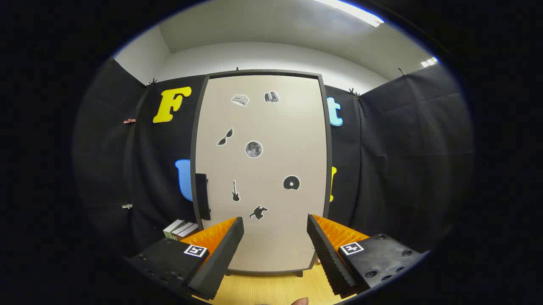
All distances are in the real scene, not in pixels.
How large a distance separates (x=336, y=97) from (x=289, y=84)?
1052mm

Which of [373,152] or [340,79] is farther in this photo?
[340,79]

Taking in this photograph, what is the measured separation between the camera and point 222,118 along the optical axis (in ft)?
1.25

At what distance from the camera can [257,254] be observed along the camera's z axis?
1.181 feet

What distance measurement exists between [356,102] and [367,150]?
0.57 metres

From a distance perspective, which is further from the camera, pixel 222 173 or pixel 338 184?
pixel 338 184

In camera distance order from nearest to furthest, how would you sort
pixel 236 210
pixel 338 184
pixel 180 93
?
pixel 236 210 → pixel 180 93 → pixel 338 184

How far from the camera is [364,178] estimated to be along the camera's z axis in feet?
3.35

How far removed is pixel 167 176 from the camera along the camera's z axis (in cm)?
80.7

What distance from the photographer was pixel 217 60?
0.99 meters

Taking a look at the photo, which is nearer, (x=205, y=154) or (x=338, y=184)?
(x=205, y=154)

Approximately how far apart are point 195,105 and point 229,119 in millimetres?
752

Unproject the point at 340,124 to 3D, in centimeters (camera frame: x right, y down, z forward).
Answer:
(61.4, -35.7, 116.4)

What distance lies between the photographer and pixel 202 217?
0.35 m

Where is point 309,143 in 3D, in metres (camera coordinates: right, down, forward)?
(0.100, -0.048, 0.388)

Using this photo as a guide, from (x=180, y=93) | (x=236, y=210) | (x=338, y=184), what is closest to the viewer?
(x=236, y=210)

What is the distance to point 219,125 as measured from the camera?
1.245 ft

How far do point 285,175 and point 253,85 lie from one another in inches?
13.41

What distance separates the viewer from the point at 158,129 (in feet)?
2.58

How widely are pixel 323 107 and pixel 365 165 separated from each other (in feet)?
3.09

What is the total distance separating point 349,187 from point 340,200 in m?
0.16

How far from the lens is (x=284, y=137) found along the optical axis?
386mm

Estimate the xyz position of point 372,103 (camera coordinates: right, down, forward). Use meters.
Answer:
(0.843, -0.543, 0.900)
